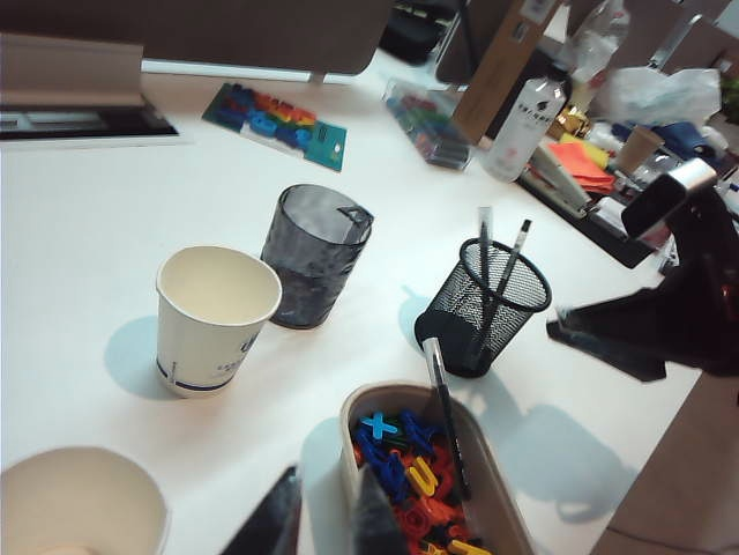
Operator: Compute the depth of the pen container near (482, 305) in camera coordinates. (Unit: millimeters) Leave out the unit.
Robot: 441
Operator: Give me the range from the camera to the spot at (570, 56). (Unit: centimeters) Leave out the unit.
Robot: 130.1
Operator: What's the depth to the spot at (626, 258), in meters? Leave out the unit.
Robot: 0.840
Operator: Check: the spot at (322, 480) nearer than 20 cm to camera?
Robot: No
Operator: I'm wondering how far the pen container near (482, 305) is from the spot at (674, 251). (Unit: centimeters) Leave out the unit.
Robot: 63.5
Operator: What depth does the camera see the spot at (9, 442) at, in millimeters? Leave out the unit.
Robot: 290
